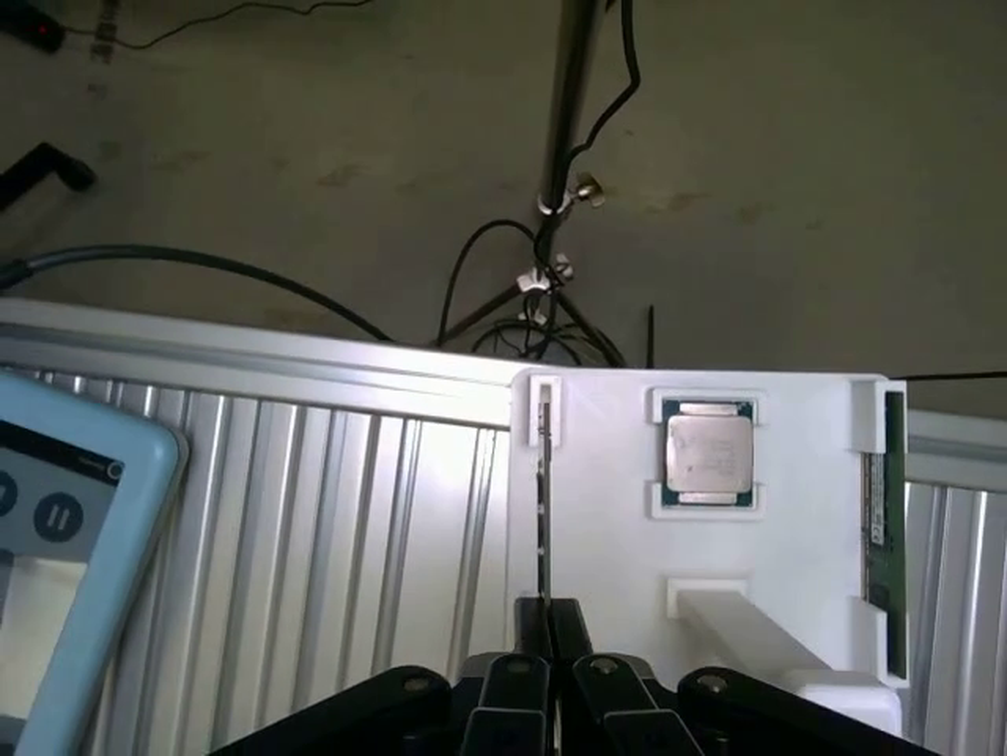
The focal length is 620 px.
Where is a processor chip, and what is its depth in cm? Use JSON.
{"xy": [708, 444], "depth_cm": 30.6}
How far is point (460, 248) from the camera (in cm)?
121.2
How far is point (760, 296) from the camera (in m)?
1.19
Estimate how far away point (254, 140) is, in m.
1.24
